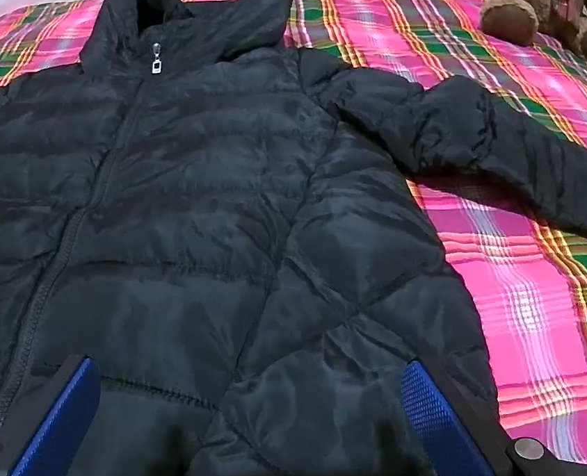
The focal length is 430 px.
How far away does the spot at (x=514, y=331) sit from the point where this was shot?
I'd estimate 0.251 meters.
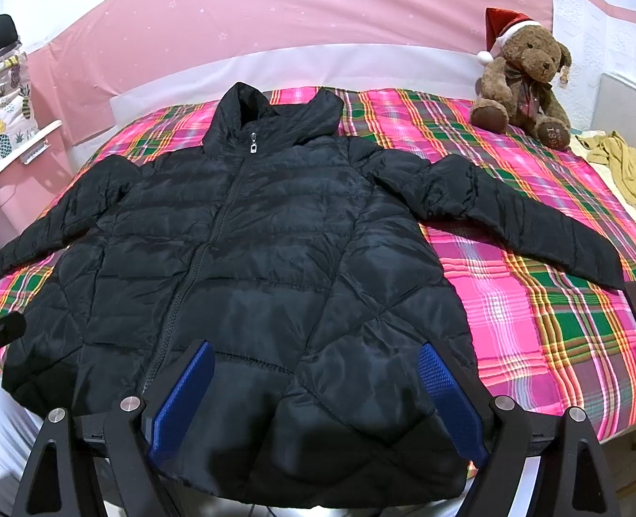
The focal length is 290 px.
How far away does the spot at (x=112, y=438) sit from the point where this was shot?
I'd estimate 0.048 meters.
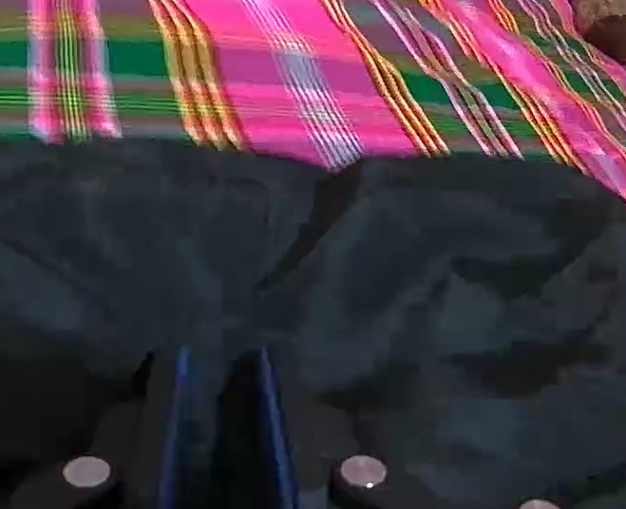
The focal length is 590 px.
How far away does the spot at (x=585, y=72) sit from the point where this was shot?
I'd estimate 0.587 meters.
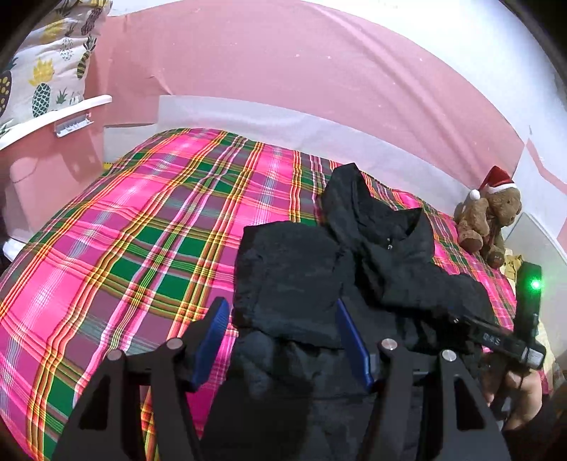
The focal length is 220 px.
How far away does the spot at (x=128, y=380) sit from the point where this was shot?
I'd estimate 0.052 meters.
